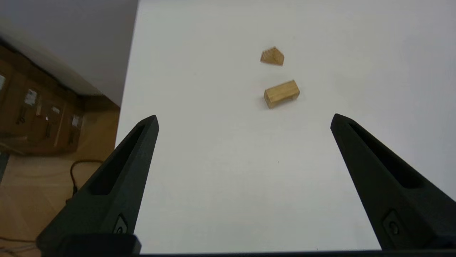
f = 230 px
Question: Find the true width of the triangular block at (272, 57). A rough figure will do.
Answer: My estimate is 48 millimetres.

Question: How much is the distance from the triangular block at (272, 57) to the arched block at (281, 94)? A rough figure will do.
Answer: My estimate is 95 millimetres.

